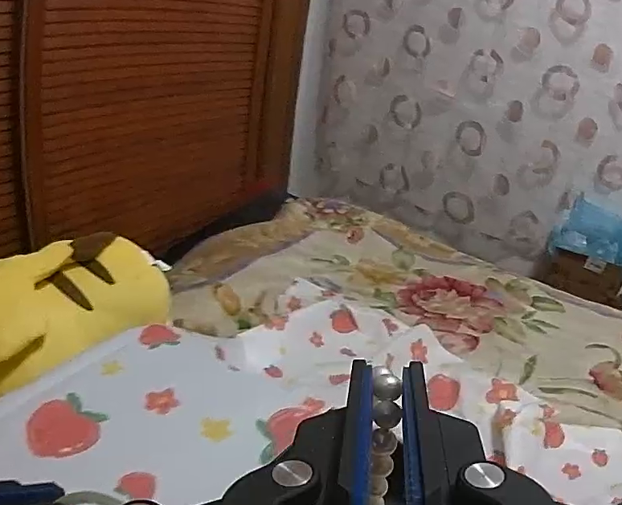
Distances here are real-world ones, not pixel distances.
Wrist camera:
The Euclidean distance from the spot at pixel [558, 302] to the spot at pixel [223, 223] measures 3.1 feet.
The distance from the camera to the spot at pixel [123, 327] is 2.5 feet.
Measured from the camera, the farther of the spot at pixel [558, 302] and the spot at pixel [321, 366] is the spot at pixel [558, 302].
The z-distance from the camera to the spot at pixel [10, 314] is 2.1 feet.
